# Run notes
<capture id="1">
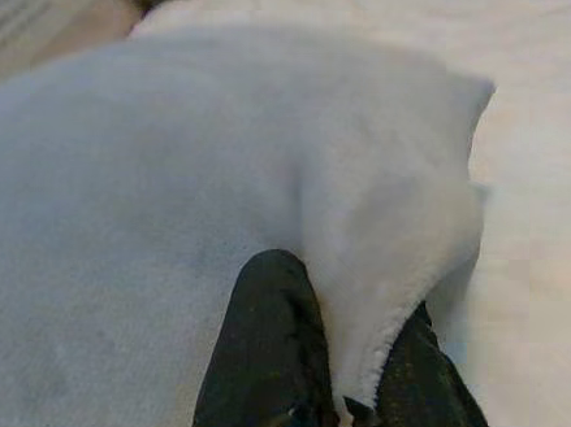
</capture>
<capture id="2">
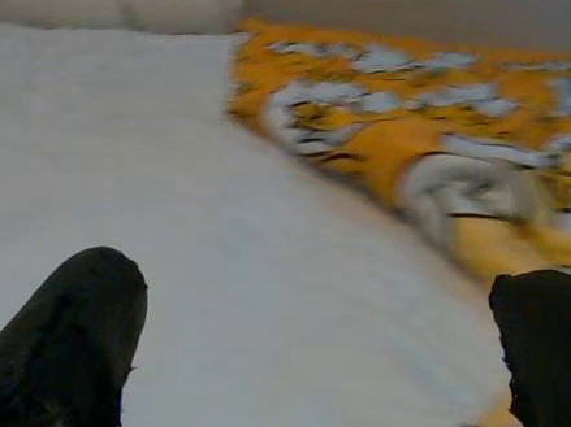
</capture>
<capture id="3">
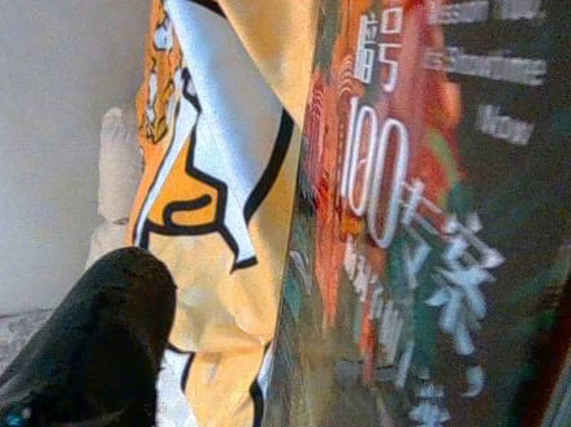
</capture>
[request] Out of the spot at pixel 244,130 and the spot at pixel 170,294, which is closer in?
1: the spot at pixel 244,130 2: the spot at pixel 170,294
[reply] 2
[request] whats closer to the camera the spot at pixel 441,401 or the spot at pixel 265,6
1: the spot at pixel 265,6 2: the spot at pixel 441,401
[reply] 2
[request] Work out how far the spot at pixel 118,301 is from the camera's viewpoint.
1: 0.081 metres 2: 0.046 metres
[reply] 1
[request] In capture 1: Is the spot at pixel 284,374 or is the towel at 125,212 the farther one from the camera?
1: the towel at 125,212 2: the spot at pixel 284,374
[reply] 1
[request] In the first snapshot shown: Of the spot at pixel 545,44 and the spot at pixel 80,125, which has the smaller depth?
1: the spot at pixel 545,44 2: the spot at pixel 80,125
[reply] 2
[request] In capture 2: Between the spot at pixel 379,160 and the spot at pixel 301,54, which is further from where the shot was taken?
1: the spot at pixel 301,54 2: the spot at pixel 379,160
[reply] 1
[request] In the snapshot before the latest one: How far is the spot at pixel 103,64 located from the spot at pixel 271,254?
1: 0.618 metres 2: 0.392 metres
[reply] 1
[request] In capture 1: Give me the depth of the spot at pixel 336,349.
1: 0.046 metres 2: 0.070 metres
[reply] 2
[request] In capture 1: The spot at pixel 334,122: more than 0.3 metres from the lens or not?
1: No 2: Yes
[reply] 1
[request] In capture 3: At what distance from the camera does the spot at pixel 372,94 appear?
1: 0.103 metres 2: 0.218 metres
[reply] 1
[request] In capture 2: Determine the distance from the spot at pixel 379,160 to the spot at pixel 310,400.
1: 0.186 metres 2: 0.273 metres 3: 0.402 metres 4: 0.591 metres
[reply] 2
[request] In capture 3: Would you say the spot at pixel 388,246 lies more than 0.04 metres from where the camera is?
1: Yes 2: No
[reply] 1
